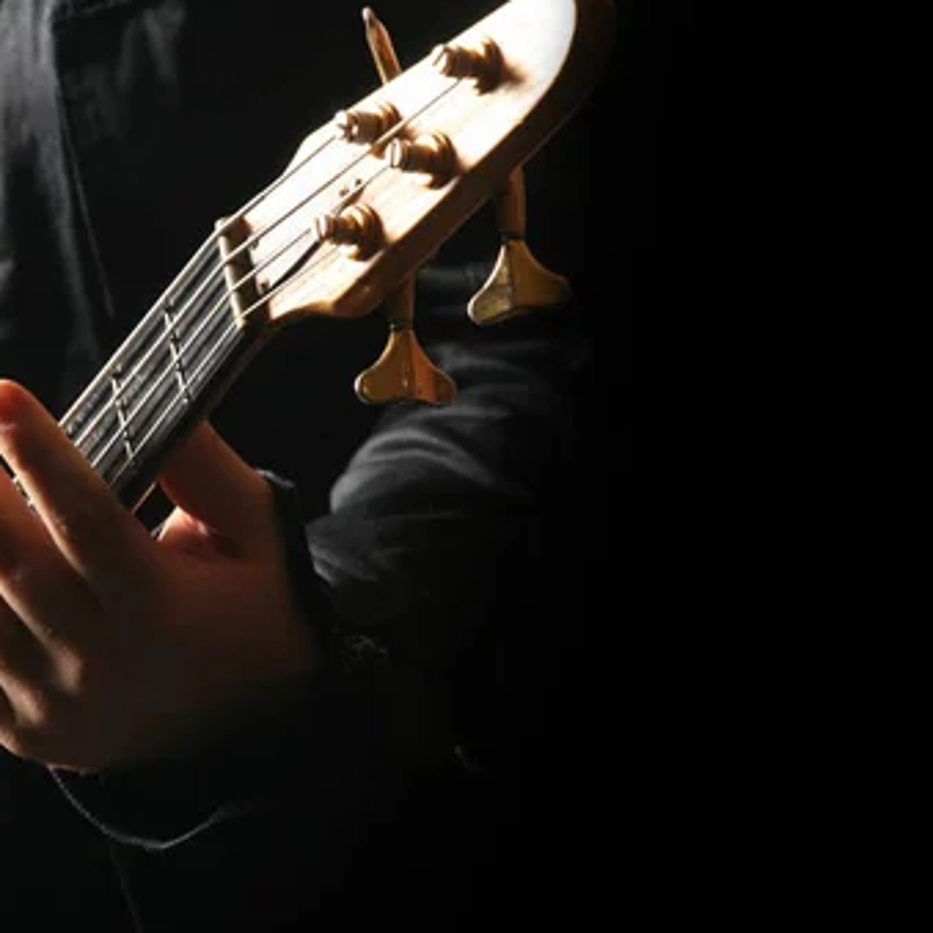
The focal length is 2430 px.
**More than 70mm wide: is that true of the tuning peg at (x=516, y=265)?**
Nope.

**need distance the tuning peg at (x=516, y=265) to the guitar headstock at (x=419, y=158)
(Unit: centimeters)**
6.6cm.

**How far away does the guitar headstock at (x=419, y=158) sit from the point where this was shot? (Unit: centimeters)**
104.0cm.

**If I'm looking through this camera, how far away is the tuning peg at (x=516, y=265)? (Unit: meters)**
1.061m.

